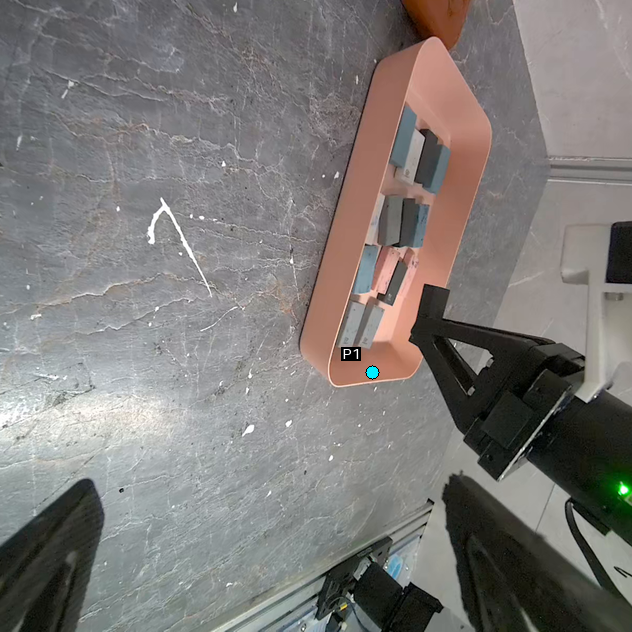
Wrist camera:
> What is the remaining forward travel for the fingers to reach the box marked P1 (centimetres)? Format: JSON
{"answer_cm": 22.5}
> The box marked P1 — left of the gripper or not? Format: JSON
{"answer": false}
